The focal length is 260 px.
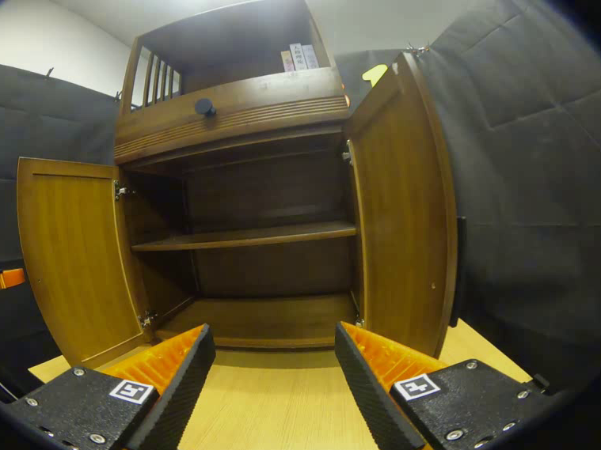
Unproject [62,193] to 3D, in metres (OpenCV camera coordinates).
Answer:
(-0.451, -0.064, 0.321)

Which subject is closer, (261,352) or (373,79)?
(261,352)

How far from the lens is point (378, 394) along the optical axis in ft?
0.24

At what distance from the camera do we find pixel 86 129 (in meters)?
0.88

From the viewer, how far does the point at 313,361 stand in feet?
1.78

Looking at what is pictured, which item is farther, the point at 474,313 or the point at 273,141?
the point at 474,313

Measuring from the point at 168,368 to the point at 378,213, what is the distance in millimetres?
341

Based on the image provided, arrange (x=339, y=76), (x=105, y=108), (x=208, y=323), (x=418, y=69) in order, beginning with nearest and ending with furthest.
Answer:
(x=418, y=69) < (x=339, y=76) < (x=208, y=323) < (x=105, y=108)

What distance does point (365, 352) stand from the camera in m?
0.11

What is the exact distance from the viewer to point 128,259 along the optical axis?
0.49 meters

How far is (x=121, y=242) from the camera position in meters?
0.48

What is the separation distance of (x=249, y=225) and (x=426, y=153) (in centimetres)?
68.9

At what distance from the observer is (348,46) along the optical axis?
1152 millimetres

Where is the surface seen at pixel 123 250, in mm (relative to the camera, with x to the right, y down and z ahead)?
(-407, 72, 481)

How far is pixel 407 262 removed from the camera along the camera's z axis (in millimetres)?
277

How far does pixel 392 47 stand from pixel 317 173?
3.950ft

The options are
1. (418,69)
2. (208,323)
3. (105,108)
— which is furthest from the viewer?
(105,108)

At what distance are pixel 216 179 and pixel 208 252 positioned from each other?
0.960 ft

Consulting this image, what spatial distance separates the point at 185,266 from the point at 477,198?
1.08 meters

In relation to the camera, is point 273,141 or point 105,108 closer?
point 273,141

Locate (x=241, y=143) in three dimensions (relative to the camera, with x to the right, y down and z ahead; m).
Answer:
(-0.111, -0.180, 0.459)

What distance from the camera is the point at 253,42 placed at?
26.73 inches

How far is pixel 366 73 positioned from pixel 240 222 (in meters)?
1.14
